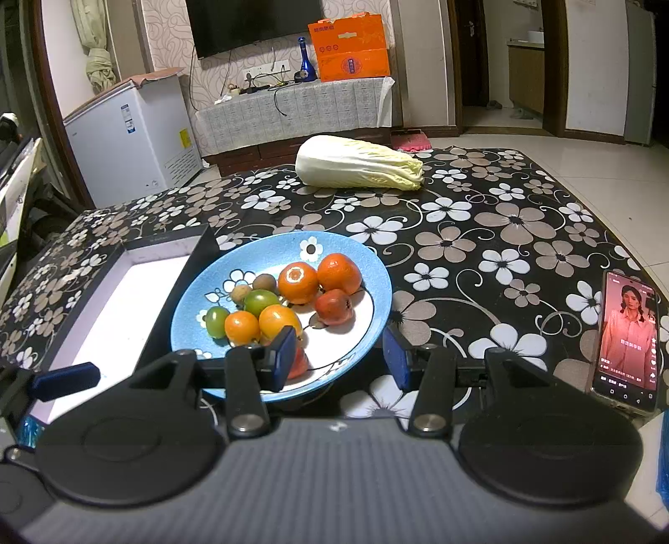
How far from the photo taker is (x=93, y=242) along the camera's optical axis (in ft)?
1.748

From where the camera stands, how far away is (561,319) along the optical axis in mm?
234

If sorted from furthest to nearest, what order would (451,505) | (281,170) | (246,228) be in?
(281,170) → (246,228) → (451,505)

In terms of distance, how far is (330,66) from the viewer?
1.549 m

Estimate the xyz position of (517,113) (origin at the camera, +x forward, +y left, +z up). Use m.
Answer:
(2.600, -1.857, 1.499)

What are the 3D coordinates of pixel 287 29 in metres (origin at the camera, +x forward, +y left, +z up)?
(1.674, 0.350, 1.541)

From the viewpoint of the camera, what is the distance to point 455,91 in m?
1.885

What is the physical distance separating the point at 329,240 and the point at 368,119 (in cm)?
159.5

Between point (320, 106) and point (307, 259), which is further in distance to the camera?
point (320, 106)

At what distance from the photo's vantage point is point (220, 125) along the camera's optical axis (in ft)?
5.750

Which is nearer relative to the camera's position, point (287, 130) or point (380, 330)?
point (380, 330)

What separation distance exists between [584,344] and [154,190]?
88.16 inches

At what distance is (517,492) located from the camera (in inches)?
1.29

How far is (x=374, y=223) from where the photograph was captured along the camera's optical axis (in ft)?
1.346

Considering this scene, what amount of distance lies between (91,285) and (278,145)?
169.0 cm

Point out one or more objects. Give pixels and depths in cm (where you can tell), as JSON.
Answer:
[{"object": "black flowered cloth", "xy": [481, 234], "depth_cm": 35.5}, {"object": "white floor", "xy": [113, 310], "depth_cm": 33.3}, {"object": "blue flowered plate", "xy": [376, 272], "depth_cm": 28.3}, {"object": "lit phone", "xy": [627, 341]}, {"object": "white freezer", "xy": [129, 134], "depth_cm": 155.3}, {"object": "napa cabbage", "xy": [359, 163], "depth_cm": 45.7}]

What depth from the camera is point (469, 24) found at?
7.788ft

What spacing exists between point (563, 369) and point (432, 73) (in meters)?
2.178
